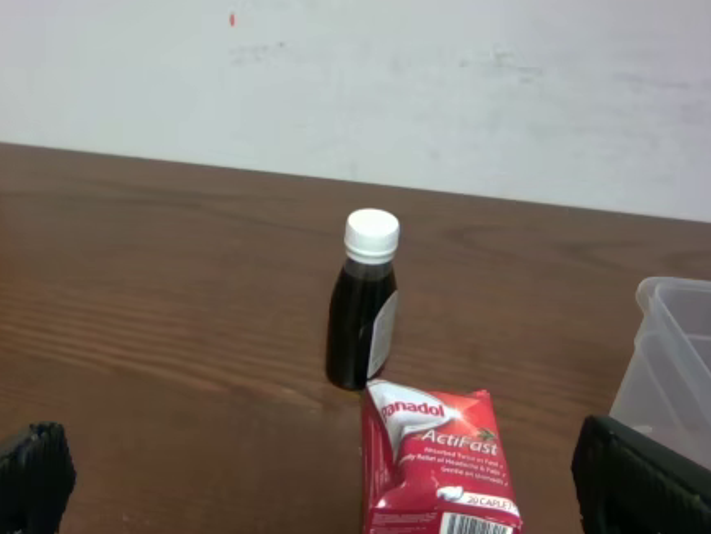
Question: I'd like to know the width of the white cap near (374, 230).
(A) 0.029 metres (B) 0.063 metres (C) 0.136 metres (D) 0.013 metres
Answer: (A) 0.029 metres

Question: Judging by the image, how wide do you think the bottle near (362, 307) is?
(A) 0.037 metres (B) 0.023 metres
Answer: (A) 0.037 metres

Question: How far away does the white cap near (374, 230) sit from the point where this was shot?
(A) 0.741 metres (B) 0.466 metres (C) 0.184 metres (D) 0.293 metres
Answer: (D) 0.293 metres

